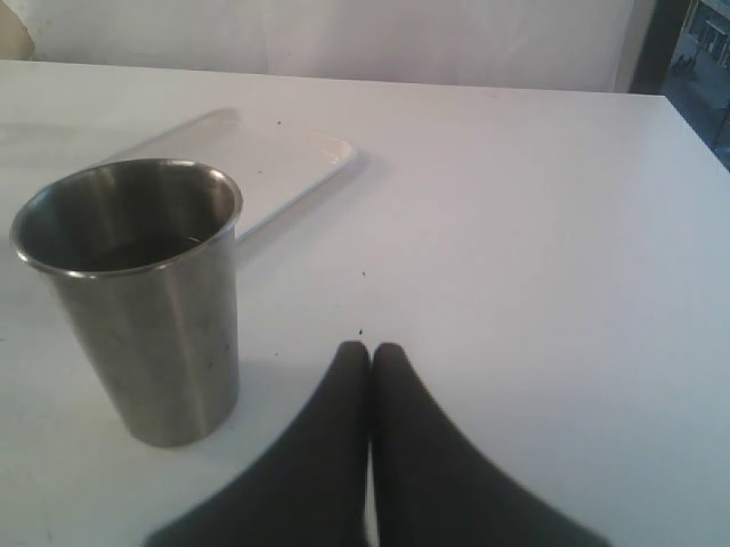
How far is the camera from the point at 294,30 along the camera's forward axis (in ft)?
2.372

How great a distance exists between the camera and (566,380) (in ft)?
1.068

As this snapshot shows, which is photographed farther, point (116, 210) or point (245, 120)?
point (245, 120)

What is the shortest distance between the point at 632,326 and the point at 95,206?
1.052 ft

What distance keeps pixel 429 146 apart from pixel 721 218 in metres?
0.266

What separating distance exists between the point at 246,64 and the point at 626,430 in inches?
25.31

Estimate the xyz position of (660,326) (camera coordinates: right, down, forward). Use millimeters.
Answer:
(190, 50, 362)

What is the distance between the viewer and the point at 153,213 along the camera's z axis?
0.927 feet

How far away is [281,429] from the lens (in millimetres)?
295

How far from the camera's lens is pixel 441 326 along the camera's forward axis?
361mm

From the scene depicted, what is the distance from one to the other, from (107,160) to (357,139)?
247mm

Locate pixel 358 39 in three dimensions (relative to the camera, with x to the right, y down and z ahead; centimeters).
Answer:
(-0.6, -26.6, 72.0)

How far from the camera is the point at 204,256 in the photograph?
22.4cm

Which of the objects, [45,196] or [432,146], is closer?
[45,196]

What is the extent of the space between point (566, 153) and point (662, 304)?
0.229m

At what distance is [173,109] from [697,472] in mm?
605

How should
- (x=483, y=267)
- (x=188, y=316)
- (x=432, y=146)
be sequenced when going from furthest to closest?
(x=432, y=146), (x=483, y=267), (x=188, y=316)

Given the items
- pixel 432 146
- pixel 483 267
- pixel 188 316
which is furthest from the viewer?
pixel 432 146

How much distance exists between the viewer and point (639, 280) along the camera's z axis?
0.400 meters

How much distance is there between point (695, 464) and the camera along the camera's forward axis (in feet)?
0.922

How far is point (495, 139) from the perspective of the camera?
59.4cm

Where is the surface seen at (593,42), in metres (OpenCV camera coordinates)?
(0.280, -0.250, 0.691)

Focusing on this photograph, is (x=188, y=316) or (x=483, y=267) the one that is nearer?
(x=188, y=316)
